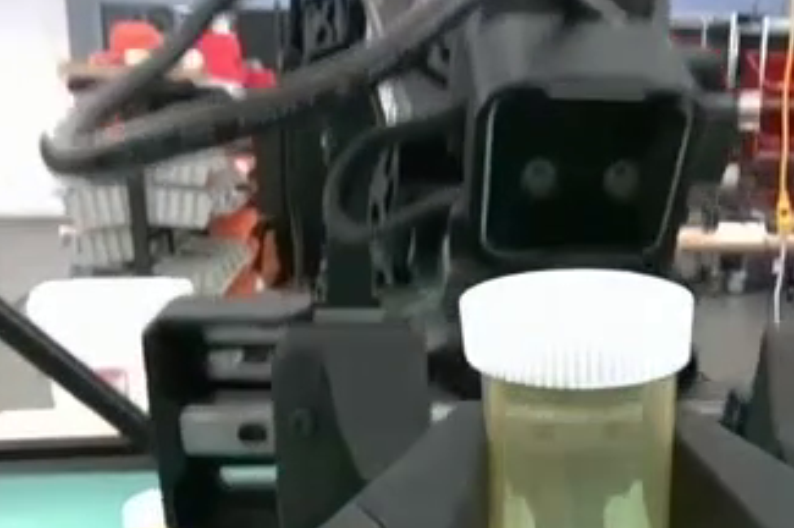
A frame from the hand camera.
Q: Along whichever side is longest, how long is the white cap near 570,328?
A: 24 mm
